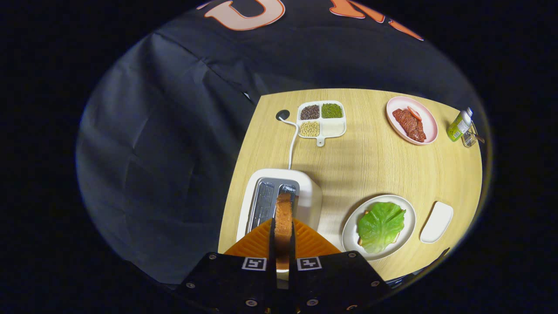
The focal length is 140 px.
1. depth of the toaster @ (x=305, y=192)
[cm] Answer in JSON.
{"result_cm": 23}
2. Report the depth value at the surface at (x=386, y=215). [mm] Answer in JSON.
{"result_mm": 252}
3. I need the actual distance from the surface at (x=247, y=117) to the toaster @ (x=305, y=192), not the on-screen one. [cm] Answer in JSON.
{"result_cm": 83}
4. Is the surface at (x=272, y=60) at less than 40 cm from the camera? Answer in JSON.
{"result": false}
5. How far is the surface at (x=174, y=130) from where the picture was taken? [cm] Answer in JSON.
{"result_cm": 58}
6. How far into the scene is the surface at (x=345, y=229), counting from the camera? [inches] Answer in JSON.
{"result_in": 11}
